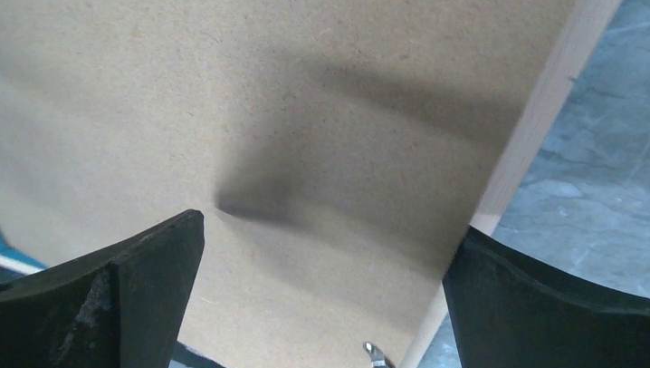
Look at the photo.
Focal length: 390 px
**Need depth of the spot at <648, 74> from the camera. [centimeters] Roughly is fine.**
13 centimeters

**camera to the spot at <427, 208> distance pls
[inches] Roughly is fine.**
5 inches

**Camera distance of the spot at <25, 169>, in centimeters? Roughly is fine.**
22 centimeters

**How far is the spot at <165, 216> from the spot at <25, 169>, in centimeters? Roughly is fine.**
10 centimeters

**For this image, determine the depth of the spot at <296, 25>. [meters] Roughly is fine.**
0.10 meters

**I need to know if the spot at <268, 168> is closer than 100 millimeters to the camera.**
no

